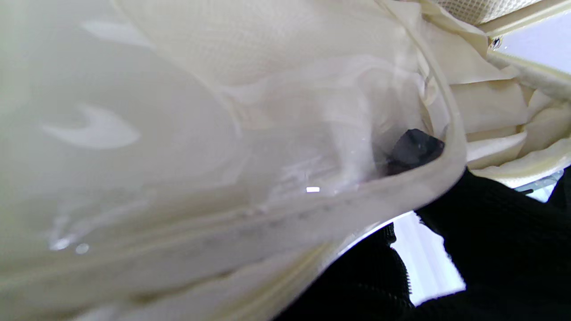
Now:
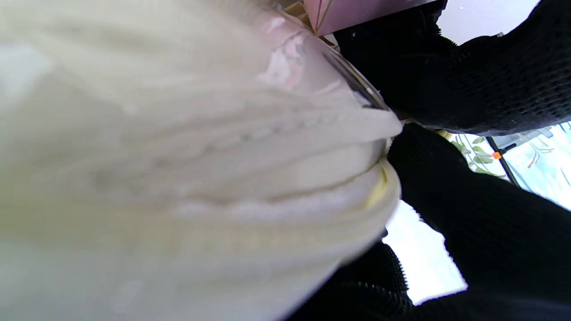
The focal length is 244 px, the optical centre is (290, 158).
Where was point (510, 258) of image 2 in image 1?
on the gripper
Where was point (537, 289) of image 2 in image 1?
on the gripper
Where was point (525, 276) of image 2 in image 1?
on the gripper
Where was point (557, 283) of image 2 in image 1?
on the gripper
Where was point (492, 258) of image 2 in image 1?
on the gripper
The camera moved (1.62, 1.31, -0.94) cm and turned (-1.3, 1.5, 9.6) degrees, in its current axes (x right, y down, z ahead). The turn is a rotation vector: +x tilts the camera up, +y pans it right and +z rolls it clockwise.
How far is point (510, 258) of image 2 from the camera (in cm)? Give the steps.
Match in image 1: it moves with the camera, so can't triangulate
Estimated depth ≈ 5.2 cm
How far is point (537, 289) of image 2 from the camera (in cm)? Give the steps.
Match in image 1: it moves with the camera, so can't triangulate
Estimated depth ≈ 4.7 cm
